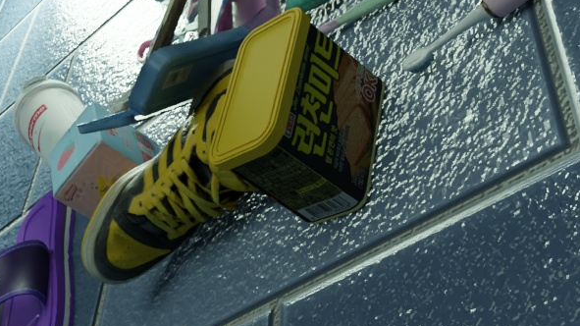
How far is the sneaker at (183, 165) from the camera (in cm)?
76.4
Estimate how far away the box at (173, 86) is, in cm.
84.5
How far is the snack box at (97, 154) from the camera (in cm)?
92.6
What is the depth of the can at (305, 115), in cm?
68.4
